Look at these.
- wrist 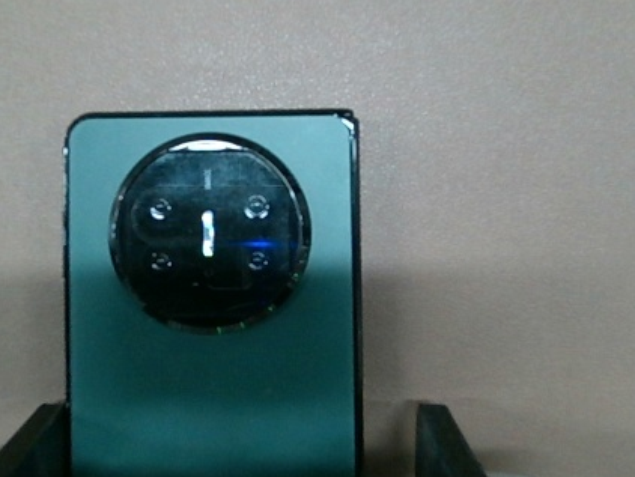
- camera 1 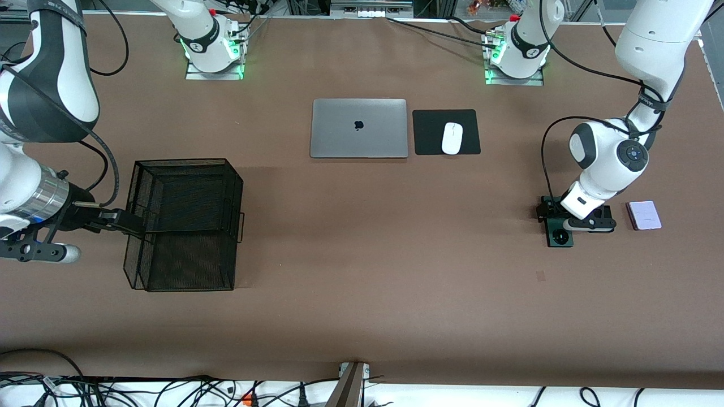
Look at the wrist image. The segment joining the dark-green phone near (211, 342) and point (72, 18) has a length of 0.088 m.
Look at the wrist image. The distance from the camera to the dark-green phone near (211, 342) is 0.130 m.
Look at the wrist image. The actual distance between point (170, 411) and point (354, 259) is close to 0.053 m.
